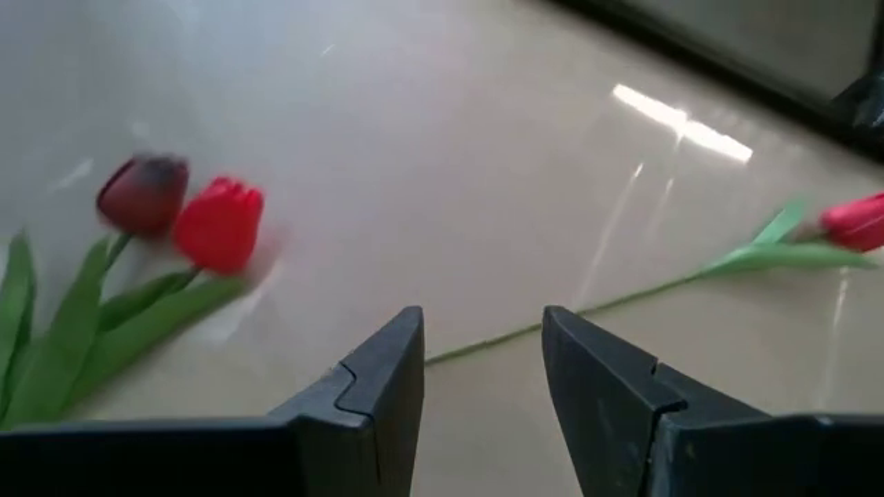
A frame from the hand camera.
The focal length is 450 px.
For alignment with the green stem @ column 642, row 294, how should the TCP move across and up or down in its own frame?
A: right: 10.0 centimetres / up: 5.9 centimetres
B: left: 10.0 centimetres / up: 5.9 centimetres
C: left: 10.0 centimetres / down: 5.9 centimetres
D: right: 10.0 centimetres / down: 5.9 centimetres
D
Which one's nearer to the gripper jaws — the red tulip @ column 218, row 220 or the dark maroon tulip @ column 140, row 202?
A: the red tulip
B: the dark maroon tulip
A
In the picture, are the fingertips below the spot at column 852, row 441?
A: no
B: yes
A
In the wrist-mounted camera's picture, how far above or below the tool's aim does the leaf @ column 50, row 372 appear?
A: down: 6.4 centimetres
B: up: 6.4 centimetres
A
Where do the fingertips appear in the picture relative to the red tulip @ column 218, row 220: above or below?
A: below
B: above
A
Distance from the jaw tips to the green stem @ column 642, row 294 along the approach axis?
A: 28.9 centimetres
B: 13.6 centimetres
B
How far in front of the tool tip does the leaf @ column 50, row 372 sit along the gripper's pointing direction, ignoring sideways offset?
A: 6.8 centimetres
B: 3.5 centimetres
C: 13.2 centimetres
A
